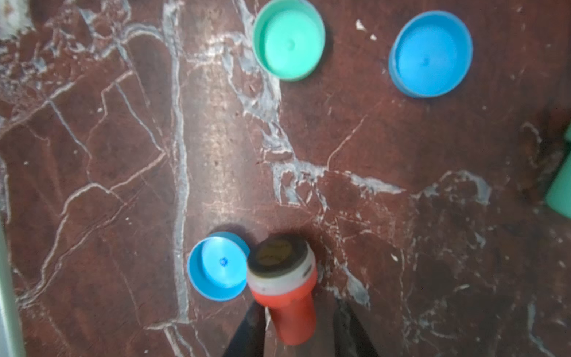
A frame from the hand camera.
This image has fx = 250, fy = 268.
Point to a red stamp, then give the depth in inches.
(287, 297), 3 inches
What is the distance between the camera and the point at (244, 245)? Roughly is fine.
4 inches
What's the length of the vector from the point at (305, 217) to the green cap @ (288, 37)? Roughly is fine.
3 inches
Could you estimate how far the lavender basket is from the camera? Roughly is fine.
no lavender basket in this image
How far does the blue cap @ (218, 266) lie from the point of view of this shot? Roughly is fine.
4 inches
